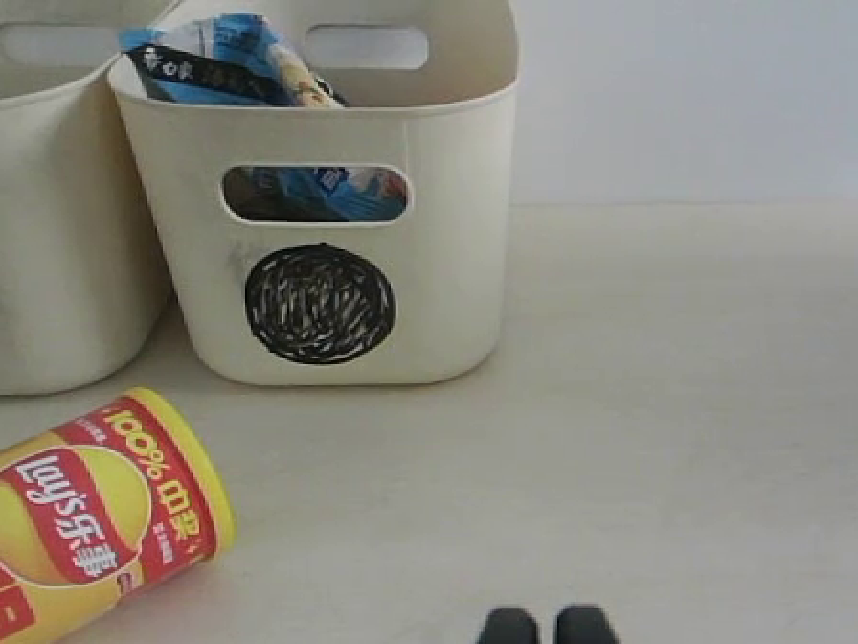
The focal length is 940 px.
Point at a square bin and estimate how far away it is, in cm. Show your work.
Location: (395, 301)
Edges: (148, 192), (508, 192)
Apparent size = 508 - 148 = 360 px
Actual size ≈ 15.7 cm
Distance from the camera = focal length · actual size / apparent size = 940 · 15.7 / 360 = 41.0 cm
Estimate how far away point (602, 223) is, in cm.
65.0
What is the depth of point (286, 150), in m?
0.388
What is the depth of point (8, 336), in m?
0.436
